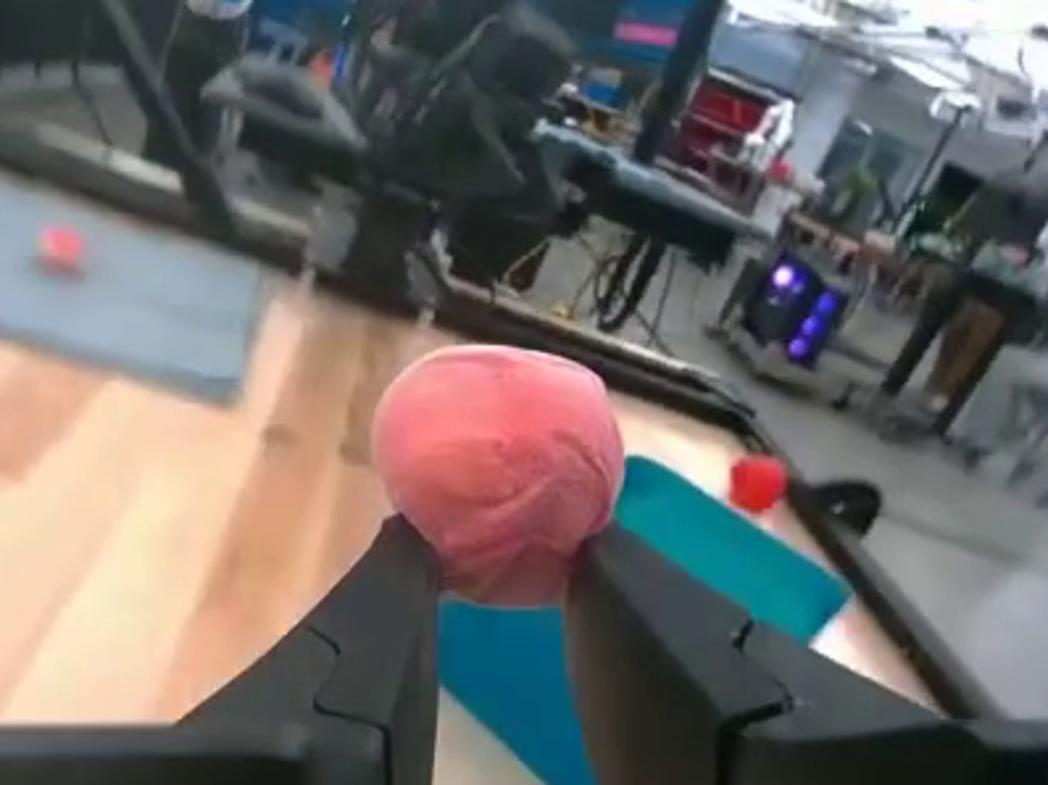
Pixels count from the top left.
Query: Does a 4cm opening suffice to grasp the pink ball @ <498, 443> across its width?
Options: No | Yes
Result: Yes
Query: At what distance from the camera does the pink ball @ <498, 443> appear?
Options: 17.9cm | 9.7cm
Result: 9.7cm
